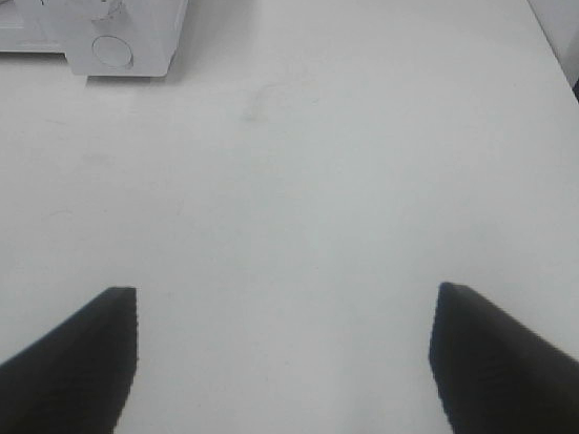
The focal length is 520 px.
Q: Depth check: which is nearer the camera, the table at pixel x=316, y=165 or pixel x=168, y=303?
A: pixel x=168, y=303
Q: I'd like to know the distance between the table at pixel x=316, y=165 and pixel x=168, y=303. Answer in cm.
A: 17.2 centimetres
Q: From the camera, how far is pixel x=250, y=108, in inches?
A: 19.6 inches
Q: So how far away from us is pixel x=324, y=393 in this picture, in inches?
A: 13.3 inches
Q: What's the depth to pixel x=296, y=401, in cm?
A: 33.5 centimetres
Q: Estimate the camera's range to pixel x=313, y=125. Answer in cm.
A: 48.5 centimetres
